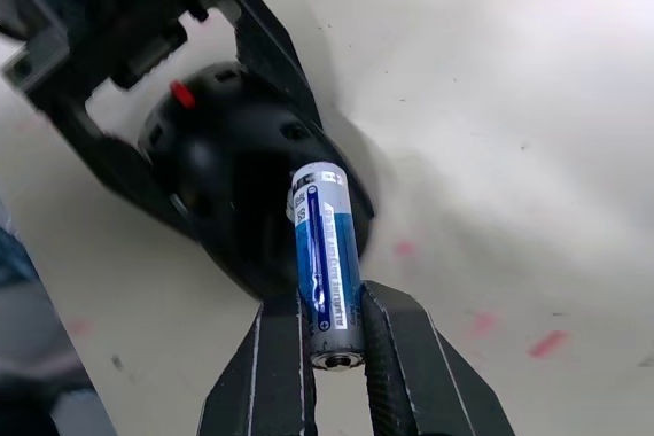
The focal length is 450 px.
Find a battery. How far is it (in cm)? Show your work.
Location: (328, 275)
Opposite edges: (298, 268), (358, 264)
Apparent size = √((358 - 298)² + (268 - 264)²) = 60 px
True size ≈ 1.3 cm
Depth = focal length · true size / apparent size = 450 · 1.3 / 60 = 9.8 cm
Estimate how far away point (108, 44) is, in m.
0.156
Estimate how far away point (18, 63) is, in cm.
15.0
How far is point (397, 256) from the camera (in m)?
0.164
